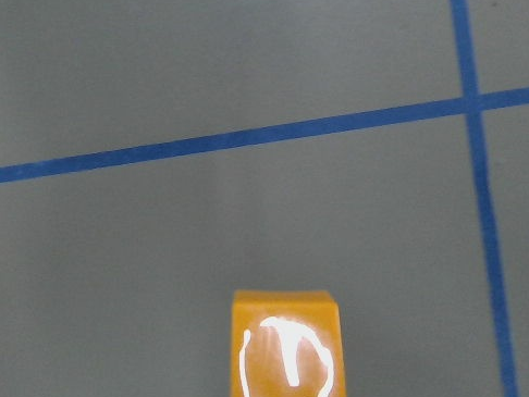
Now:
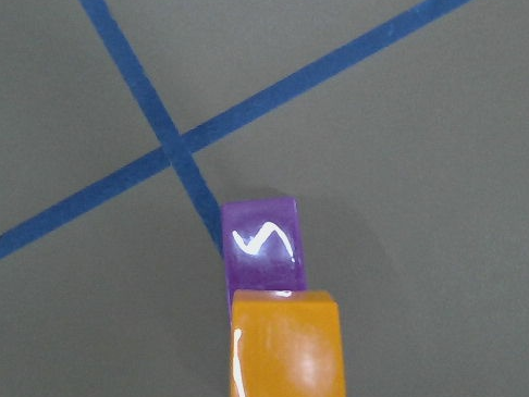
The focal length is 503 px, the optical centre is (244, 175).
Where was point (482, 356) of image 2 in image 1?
[22, 395]
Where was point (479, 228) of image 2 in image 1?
[46, 317]
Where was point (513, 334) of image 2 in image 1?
[45, 389]
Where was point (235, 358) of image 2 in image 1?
out of view
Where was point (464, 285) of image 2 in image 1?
[25, 348]
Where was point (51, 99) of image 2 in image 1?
out of view
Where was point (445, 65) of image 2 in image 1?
[60, 206]
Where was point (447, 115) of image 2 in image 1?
[51, 238]
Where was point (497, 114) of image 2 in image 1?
[82, 250]
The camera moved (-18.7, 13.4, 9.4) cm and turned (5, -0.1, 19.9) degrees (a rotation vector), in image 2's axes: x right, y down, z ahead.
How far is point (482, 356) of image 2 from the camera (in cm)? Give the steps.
Same point in image 1: (22, 395)
Lens distortion: small
Corrected for the turn = (22, 395) rotated by (-5, 0.1, -19.9) degrees = (112, 515)
Shift in x = 112 - 482 = -370 px
Pixels from centre = 112 - 244 = -132 px
Depth = (focal length · move right - pixels from centre · move ahead) / shift = (503 · (-18.7) - (-132) · 9.4) / (-370) = (-9406.1 - (-1240.8)) / (-370) = -8165.3 / (-370) = 22.1 cm
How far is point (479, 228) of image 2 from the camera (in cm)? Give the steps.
Same point in image 1: (46, 317)
Lens distortion: small
Corrected for the turn = (46, 317) rotated by (-5, 0.1, -19.9) degrees = (110, 426)
Shift in x = 110 - 479 = -369 px
Pixels from centre = 110 - 244 = -134 px
Depth = (focal length · move right - pixels from centre · move ahead) / shift = (503 · (-18.7) - (-134) · 9.4) / (-369) = (-9406.1 - (-1259.6)) / (-369) = -8146.5 / (-369) = 22.1 cm
